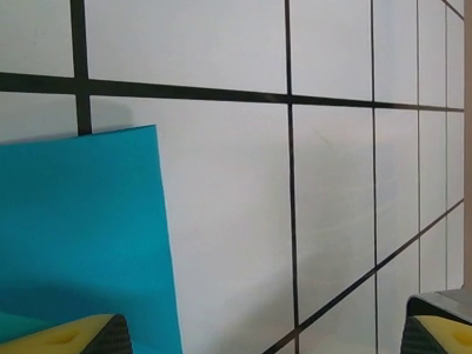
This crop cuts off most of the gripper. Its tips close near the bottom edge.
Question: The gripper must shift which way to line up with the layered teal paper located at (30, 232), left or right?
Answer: Left

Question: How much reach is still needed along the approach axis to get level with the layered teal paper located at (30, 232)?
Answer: 15 mm

